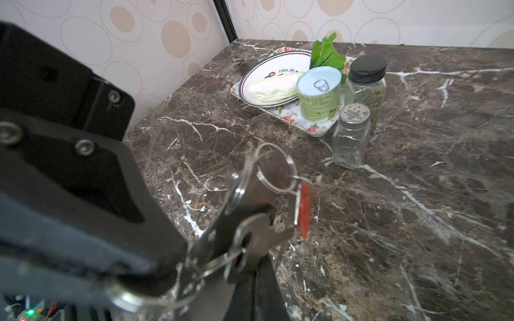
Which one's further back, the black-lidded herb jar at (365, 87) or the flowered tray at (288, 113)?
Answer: The flowered tray
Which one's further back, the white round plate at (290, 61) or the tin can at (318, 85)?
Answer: The white round plate
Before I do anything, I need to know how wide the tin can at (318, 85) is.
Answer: 0.068 metres
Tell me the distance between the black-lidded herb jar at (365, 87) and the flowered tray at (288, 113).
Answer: 0.164 metres
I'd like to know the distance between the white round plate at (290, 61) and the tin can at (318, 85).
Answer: 0.198 metres
